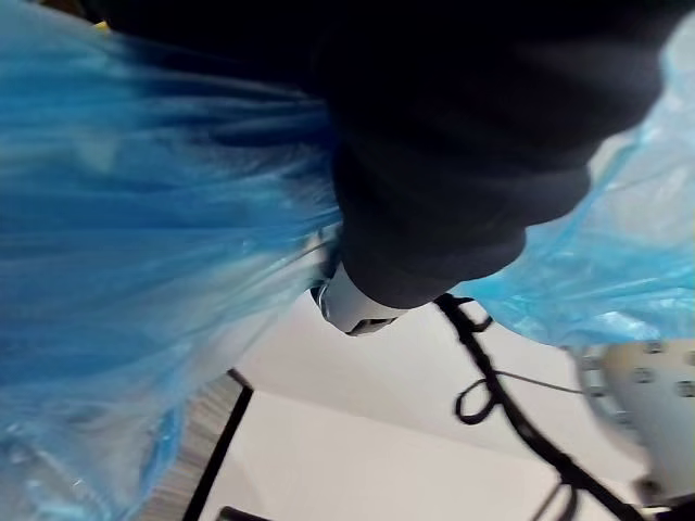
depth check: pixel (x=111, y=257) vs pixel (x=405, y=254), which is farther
pixel (x=111, y=257)

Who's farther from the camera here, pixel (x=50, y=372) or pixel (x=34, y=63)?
pixel (x=50, y=372)

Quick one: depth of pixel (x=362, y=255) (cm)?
11.6

